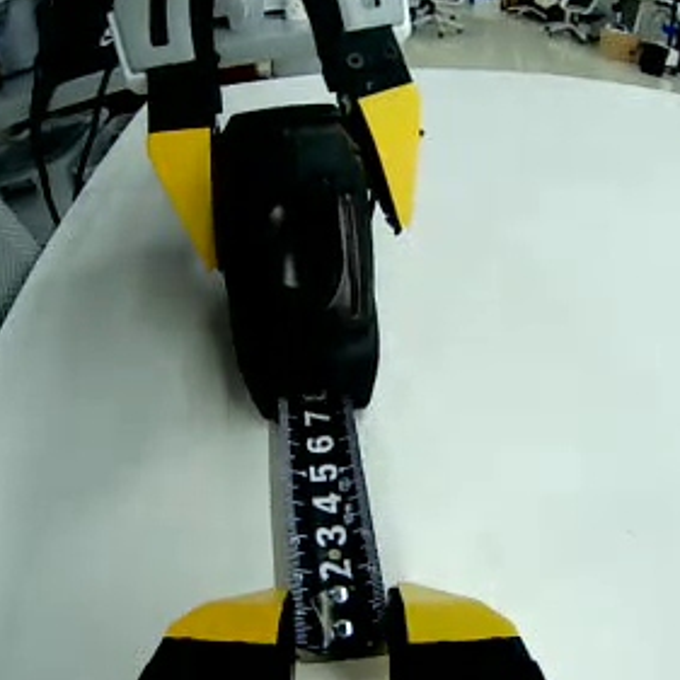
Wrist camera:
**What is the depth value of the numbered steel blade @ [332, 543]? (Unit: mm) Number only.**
128

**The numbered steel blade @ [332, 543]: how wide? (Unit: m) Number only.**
0.023

